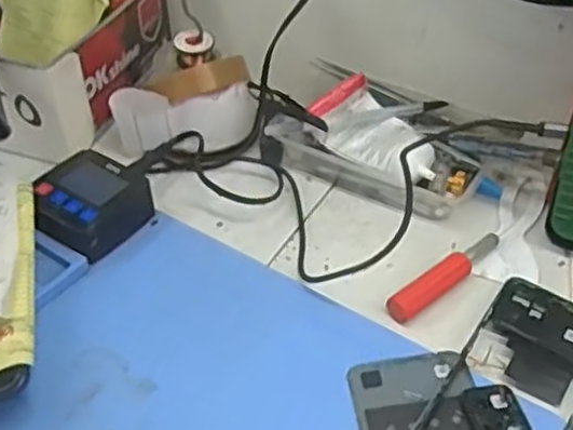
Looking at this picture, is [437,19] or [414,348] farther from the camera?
[437,19]

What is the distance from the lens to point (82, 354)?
463 mm

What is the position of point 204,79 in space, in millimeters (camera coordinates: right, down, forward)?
(-63, -104, 590)

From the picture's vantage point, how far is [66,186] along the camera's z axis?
21.21 inches

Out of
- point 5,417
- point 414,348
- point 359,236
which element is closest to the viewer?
point 5,417

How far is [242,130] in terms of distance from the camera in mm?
614

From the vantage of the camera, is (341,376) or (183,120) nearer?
(341,376)

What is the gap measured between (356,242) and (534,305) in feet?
0.426

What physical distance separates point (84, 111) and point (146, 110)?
5.3 cm

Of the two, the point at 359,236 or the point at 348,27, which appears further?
the point at 348,27

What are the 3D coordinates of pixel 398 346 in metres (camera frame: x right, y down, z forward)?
(0.070, 0.082, 0.475)

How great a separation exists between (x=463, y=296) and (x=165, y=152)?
0.251 meters

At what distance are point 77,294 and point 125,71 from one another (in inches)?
9.03

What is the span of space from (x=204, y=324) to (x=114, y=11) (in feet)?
0.903

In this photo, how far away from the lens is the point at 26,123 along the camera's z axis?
23.27 inches

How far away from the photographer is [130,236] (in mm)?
539

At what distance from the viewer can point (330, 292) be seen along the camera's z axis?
0.513 metres

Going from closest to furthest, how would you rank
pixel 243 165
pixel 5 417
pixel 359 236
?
pixel 5 417, pixel 359 236, pixel 243 165

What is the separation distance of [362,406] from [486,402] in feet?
0.235

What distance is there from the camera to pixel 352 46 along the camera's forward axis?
24.76 inches

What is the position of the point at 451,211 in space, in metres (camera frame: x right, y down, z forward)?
(0.122, -0.003, 0.559)

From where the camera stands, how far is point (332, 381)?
0.456m

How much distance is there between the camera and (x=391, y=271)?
530mm
